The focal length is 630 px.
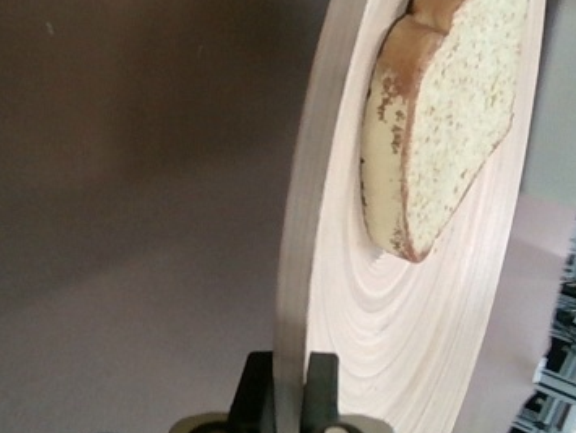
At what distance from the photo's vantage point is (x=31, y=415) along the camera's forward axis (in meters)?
0.233

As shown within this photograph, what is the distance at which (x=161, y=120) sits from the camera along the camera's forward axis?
24.0cm

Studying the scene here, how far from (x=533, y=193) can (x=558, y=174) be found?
40 mm

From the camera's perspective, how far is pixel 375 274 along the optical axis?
229 millimetres

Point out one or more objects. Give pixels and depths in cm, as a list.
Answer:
- plate [455, 317]: 32.9 cm
- toast [455, 90]: 19.2 cm

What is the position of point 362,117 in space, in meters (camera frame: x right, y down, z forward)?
(0.021, -0.028, 0.174)

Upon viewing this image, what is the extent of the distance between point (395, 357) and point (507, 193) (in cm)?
14.0

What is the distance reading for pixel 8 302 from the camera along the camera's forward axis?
0.688 ft

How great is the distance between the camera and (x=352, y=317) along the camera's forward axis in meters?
0.216

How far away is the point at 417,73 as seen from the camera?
6.49 inches

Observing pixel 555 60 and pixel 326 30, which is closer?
pixel 326 30

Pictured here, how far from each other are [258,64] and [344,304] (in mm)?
124

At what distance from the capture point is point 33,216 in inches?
8.17

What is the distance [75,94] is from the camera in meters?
0.206

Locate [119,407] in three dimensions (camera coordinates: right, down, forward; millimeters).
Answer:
(-69, 79, 270)

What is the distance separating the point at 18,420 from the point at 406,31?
0.185 m

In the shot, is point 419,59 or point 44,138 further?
point 44,138

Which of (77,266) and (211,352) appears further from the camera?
(211,352)
